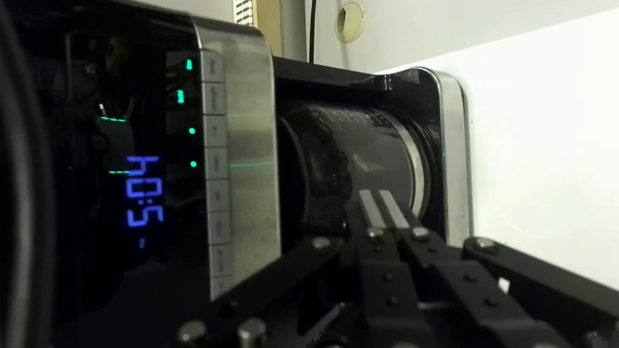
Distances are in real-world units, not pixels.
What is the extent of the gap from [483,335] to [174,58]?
0.17 meters

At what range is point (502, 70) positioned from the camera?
0.34 meters

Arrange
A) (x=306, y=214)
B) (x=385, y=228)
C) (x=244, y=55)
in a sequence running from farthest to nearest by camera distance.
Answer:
(x=306, y=214) > (x=244, y=55) > (x=385, y=228)

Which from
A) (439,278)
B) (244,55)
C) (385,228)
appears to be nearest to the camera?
(439,278)

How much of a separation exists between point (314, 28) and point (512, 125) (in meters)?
0.47

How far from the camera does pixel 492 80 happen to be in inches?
13.67

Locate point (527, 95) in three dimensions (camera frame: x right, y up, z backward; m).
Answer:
(0.187, 0.068, -0.328)

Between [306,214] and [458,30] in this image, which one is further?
[458,30]

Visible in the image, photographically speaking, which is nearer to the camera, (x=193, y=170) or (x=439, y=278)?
(x=439, y=278)

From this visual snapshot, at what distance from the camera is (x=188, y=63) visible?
18.8 centimetres

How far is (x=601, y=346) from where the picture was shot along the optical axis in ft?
0.31

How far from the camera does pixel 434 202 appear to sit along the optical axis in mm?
336

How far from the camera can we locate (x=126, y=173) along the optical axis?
0.17m

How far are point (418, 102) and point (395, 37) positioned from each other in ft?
0.90

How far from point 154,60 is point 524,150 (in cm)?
30.2

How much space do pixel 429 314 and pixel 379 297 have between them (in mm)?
15

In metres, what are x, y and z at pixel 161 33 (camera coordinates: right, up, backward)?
(-0.071, 0.068, -0.182)

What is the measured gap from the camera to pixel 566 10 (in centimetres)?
41.5

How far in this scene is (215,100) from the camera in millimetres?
193

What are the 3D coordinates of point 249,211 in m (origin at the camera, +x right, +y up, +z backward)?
(-0.032, -0.020, -0.202)

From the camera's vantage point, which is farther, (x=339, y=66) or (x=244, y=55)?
(x=339, y=66)

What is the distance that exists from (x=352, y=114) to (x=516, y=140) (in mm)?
146

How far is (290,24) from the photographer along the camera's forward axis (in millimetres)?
697
